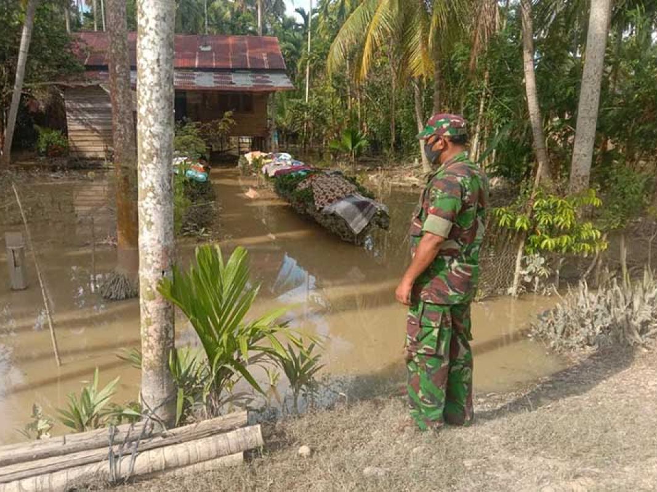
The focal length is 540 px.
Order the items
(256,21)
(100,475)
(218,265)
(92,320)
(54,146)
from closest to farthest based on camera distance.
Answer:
(100,475) → (218,265) → (92,320) → (54,146) → (256,21)

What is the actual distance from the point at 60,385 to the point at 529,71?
6974mm

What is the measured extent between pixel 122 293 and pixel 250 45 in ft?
50.1

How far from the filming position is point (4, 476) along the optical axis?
7.84ft

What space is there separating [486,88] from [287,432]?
30.6 ft

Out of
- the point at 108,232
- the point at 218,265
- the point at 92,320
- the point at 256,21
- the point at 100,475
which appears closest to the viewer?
the point at 100,475

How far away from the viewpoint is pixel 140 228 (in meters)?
2.87

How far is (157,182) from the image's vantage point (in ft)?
9.24

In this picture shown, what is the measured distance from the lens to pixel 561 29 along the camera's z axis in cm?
945

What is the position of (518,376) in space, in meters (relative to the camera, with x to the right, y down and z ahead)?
(1.64, 1.14, 4.69)

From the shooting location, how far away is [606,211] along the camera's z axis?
6.50 metres

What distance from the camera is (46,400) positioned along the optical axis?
4211mm

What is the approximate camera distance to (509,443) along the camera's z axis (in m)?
2.96

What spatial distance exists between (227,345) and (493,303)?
4.28 meters

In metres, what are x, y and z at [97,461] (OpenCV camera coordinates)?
(-1.11, 1.04, 2.56)

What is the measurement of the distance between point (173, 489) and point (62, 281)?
499 centimetres

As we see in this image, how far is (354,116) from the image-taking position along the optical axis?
795 inches

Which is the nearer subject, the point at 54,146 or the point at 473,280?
the point at 473,280

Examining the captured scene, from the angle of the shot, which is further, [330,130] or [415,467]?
[330,130]

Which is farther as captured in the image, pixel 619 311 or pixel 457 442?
pixel 619 311

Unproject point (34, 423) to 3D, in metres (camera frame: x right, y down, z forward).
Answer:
(-1.85, 1.12, 3.33)

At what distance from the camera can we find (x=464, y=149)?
294 centimetres

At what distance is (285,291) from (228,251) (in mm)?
1857
